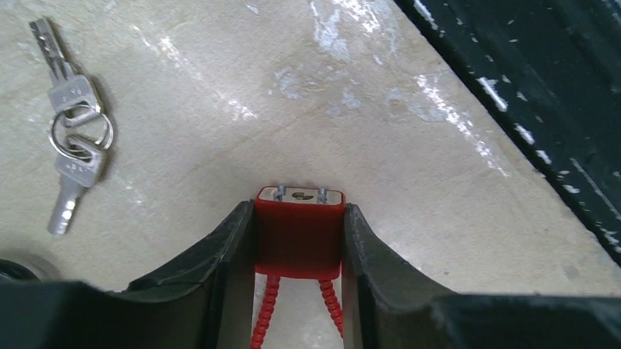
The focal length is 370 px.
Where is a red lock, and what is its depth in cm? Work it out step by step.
Pixel: (298, 213)
Endpoints: (294, 278), (301, 188)
Span in pixels = sqrt((301 - 294)**2 + (278 - 188)**2) = 90 px
Actual span ~ 3.4 cm
Depth = focal length * actual span / span in pixels = 370 * 3.4 / 90 = 14.0 cm
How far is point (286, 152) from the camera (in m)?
0.150
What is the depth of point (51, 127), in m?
0.135
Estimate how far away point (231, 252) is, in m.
0.094
